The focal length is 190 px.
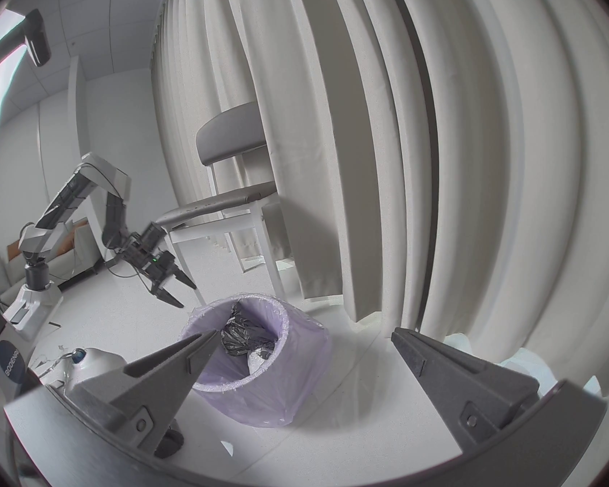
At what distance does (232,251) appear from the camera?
0.961m

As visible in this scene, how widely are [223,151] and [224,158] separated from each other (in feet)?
0.129

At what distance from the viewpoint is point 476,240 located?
261 mm

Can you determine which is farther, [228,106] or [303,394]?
[228,106]

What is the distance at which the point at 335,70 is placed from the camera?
286 millimetres

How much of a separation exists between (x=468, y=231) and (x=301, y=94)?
19.24 inches

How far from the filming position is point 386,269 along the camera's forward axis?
0.380 m

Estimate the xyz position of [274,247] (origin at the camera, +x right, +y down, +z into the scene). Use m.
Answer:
(-0.157, 0.020, 0.975)

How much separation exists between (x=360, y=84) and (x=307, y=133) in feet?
0.623

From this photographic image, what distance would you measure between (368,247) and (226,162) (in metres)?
0.857

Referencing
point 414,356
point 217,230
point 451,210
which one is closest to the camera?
point 414,356

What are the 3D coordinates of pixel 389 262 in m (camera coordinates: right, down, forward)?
(0.173, 0.039, 0.361)

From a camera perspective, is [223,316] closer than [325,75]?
No

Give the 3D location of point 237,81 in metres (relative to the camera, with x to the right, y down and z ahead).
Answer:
(-0.301, -0.723, 0.644)

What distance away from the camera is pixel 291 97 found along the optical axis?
415mm

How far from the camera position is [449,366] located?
0.050 meters

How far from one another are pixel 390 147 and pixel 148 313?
3.946 ft

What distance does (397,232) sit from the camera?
12.64 inches

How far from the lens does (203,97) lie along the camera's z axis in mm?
755

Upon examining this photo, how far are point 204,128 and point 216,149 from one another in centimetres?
12.2

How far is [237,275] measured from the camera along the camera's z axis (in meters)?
0.992

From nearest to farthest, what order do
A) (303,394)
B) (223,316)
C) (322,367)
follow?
1. (303,394)
2. (322,367)
3. (223,316)

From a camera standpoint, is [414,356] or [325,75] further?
[325,75]
